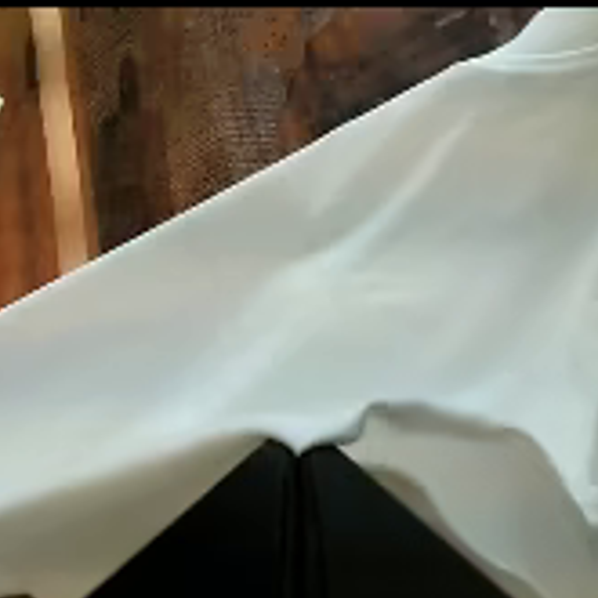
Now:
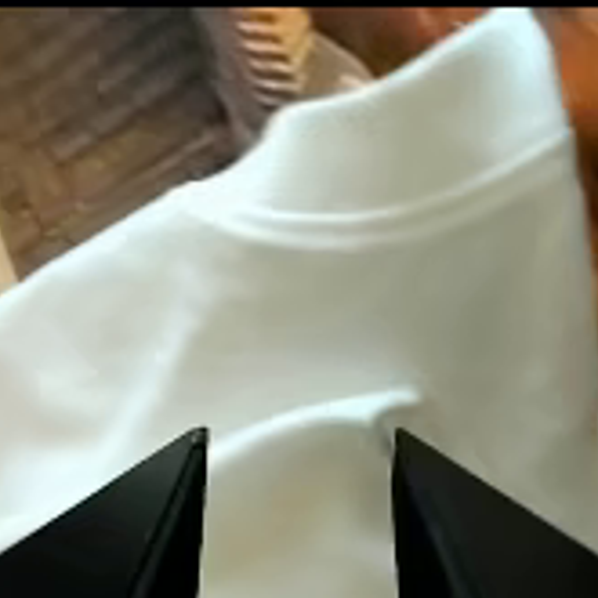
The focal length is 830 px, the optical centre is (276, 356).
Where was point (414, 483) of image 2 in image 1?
on the gripper
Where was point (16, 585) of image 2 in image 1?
on the gripper
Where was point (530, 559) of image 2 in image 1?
on the gripper
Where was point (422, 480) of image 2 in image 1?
on the gripper
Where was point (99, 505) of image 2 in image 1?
on the gripper
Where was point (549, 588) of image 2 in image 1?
on the gripper
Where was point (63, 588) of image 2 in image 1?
on the gripper
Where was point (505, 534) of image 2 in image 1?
on the gripper
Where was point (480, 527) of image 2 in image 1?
on the gripper
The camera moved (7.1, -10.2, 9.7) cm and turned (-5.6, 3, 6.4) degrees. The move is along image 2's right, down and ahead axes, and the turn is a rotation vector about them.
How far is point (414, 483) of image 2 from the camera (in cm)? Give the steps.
In image 1: it moves with the camera, so can't triangulate
Depth ≈ 14.1 cm
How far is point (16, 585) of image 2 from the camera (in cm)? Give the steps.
In image 1: it moves with the camera, so can't triangulate
Depth ≈ 10.3 cm
